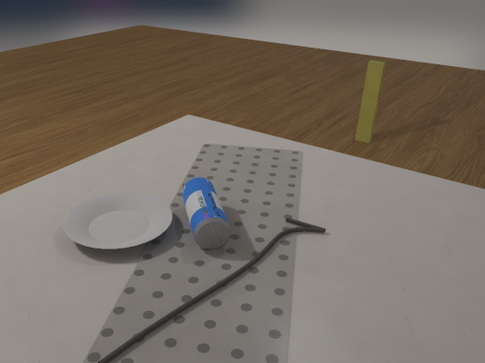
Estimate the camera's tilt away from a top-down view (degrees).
About 63 deg.
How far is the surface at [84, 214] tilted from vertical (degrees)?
About 67 deg.
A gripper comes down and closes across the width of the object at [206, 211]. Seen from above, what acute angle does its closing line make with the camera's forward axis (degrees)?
About 76 deg.
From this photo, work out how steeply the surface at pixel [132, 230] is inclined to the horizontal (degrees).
About 0 deg.
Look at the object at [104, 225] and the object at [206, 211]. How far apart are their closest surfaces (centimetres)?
About 2.2 cm.
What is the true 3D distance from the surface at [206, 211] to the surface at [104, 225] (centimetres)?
About 16.9 cm.
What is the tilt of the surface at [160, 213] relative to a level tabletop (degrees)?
About 22 deg.
